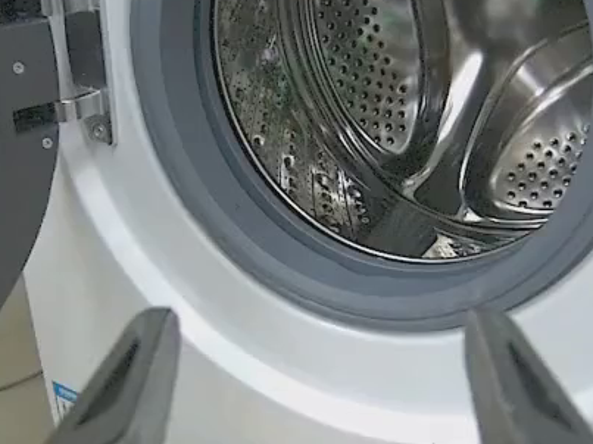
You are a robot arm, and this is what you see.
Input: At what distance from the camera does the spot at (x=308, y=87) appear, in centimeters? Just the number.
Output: 86.7
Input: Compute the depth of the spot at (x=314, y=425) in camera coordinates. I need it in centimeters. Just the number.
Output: 54.2
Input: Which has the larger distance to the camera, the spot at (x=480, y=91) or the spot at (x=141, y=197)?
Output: spot at (x=480, y=91)
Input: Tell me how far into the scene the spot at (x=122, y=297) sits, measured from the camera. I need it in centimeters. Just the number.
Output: 59.8
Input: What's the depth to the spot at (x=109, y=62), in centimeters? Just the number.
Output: 53.7
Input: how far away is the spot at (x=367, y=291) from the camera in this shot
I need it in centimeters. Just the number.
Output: 50.9
